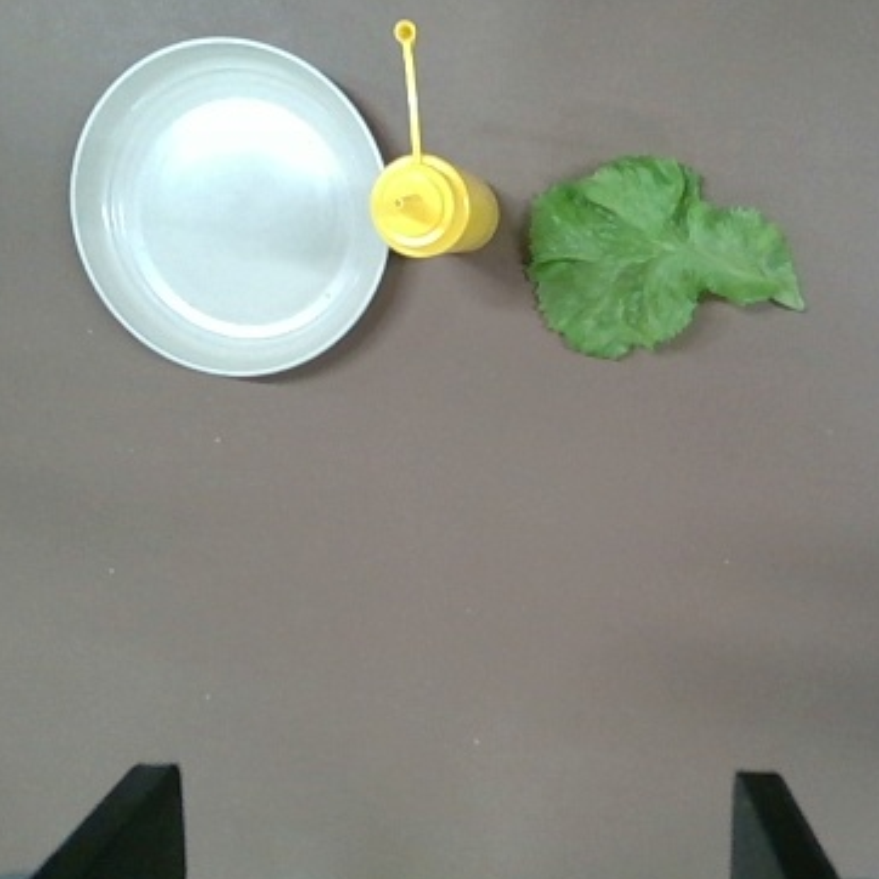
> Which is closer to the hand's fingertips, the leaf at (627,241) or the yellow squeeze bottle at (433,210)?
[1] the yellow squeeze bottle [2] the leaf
1
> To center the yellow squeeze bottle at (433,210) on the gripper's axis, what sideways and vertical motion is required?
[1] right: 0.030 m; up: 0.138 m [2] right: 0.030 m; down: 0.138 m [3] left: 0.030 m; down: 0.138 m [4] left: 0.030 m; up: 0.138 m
4
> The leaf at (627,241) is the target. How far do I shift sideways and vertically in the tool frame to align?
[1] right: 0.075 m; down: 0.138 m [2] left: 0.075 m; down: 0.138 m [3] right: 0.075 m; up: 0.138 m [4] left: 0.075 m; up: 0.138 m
3
